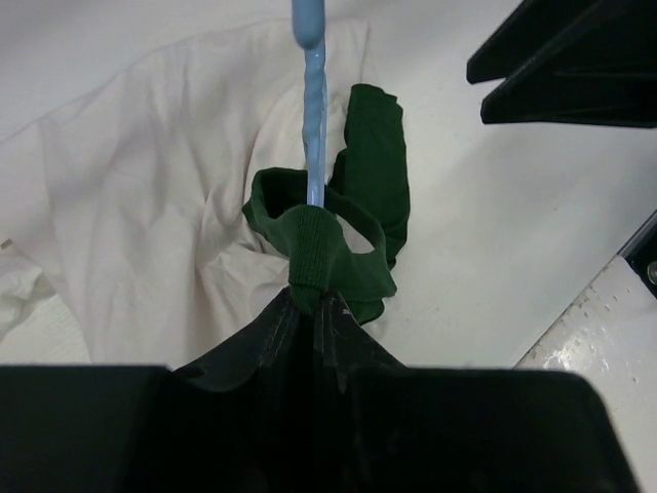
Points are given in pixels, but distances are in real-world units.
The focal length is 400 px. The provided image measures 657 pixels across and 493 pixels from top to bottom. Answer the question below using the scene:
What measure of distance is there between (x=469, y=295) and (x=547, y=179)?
0.568 ft

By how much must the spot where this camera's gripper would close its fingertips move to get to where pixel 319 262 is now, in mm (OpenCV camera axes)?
(4, -14, -24)

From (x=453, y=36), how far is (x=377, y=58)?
0.102m

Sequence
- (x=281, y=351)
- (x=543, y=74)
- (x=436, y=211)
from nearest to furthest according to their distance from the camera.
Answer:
(x=281, y=351), (x=543, y=74), (x=436, y=211)

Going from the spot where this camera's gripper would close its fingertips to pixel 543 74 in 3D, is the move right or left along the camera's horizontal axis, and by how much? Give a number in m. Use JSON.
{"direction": "right", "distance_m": 0.108}

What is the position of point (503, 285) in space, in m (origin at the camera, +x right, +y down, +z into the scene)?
(0.199, 0.036, 0.445)

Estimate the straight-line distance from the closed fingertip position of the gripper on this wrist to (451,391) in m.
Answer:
0.118

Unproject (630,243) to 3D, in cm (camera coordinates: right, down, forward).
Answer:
(37.4, -1.1, 48.4)

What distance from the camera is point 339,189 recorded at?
0.397 meters

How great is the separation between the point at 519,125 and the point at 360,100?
20.3 cm

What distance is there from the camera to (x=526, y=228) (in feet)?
1.503

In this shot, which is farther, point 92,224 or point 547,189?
point 547,189

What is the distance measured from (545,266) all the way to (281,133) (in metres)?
0.332

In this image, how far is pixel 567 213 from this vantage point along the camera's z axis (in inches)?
18.53

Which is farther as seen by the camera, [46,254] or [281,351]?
[46,254]

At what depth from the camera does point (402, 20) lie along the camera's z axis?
456 mm

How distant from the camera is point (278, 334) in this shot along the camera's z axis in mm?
97

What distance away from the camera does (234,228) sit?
39.8cm

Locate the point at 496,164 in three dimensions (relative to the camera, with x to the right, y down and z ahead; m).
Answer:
(0.197, -0.101, 0.459)

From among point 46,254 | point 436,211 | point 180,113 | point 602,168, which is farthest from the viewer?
point 602,168

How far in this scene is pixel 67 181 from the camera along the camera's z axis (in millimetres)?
372

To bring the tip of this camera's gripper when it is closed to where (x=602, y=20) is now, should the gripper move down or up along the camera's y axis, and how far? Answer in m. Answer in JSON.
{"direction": "up", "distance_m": 0.114}

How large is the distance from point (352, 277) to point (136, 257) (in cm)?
30.0

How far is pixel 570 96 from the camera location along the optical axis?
192mm

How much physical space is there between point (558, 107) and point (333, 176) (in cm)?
23.2

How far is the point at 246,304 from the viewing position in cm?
39.7

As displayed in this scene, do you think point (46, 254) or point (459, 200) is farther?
point (459, 200)
